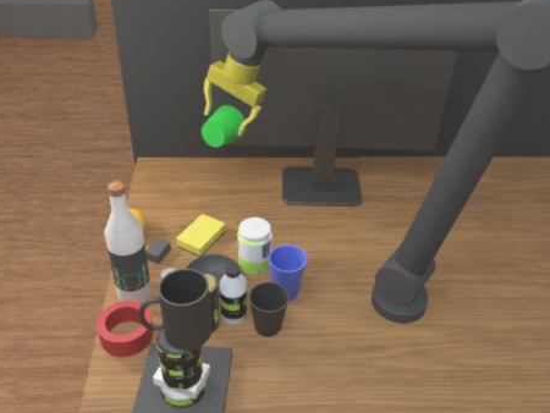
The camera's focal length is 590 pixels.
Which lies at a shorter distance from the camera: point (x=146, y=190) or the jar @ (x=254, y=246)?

jar @ (x=254, y=246)

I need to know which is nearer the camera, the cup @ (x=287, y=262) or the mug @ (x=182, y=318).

mug

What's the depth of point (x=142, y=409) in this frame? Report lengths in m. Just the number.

1.10

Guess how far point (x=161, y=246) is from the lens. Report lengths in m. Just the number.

1.43

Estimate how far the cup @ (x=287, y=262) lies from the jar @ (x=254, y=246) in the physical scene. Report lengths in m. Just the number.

0.08

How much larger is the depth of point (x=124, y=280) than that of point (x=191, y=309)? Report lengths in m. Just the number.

0.33

